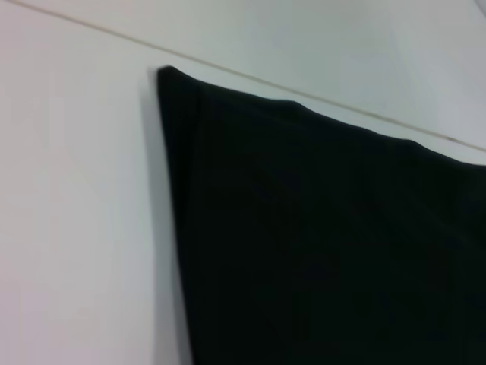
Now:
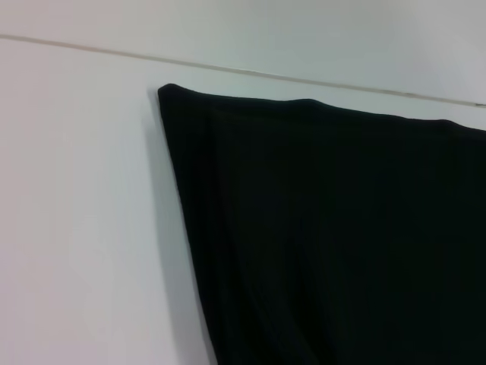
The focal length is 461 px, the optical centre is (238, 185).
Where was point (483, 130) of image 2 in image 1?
[443, 154]
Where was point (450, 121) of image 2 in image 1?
[415, 142]
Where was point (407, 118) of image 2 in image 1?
[377, 133]
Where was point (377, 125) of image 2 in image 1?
[350, 135]
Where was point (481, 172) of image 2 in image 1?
[437, 190]
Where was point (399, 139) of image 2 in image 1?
[368, 150]
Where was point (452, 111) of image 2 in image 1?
[418, 133]
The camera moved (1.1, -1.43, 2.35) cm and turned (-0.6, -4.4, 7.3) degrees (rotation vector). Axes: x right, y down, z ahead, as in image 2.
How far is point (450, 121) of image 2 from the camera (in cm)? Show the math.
Same point in image 1: (415, 142)
Lens distortion: small
Without the rotation = (415, 142) rotated by (0.6, 4.4, -7.3) degrees = (450, 110)
Parallax in y = 110 − 121 = -11 px
Pixels from centre = 110 − 185 = -75 px
Depth = (focal length × move down − pixels from centre × move ahead) ÷ parallax = (461 × (-1.43) − (-75) × 2.35) ÷ (-11) = (-659.23 − (-176.25)) ÷ (-11) = -482.98 ÷ (-11) = 43.9 cm
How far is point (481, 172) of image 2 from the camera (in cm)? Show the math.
Same point in image 1: (437, 190)
Lens distortion: small
Without the rotation = (437, 190) rotated by (0.6, 4.4, -7.3) degrees = (479, 157)
Parallax in y = 157 − 172 = -15 px
Pixels from centre = 157 − 185 = -28 px
Depth = (focal length × move down − pixels from centre × move ahead) ÷ parallax = (461 × (-1.43) − (-28) × 2.35) ÷ (-15) = (-659.23 − (-65.8)) ÷ (-15) = -593.43 ÷ (-15) = 39.6 cm
